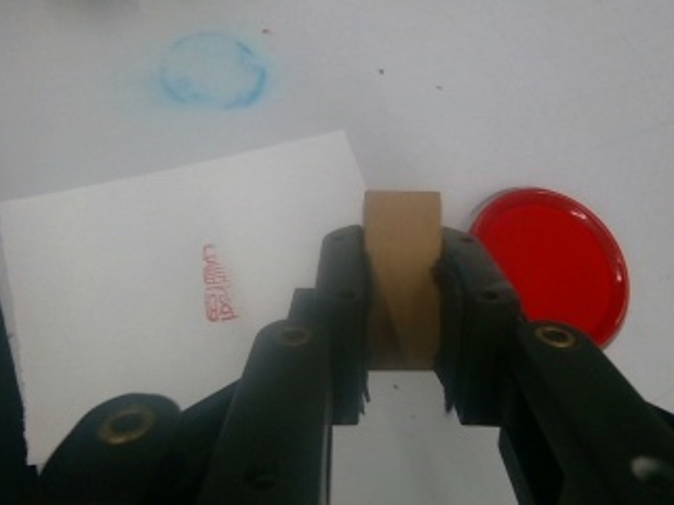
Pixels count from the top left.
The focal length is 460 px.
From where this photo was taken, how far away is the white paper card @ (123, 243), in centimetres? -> ~18.7 centimetres
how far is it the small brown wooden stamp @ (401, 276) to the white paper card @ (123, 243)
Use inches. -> ~5.3 inches
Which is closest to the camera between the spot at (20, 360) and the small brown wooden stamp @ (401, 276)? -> the small brown wooden stamp @ (401, 276)
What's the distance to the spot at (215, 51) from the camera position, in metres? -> ~0.224 metres
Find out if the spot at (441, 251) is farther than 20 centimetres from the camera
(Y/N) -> N
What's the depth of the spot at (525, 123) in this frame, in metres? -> ~0.234 metres
